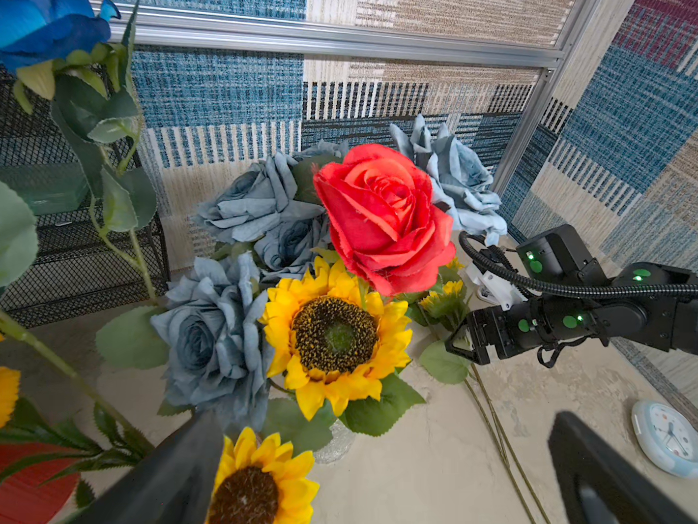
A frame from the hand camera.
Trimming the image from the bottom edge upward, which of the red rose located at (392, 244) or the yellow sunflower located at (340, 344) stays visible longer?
the red rose
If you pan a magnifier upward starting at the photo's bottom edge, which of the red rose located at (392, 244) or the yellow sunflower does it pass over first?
the yellow sunflower
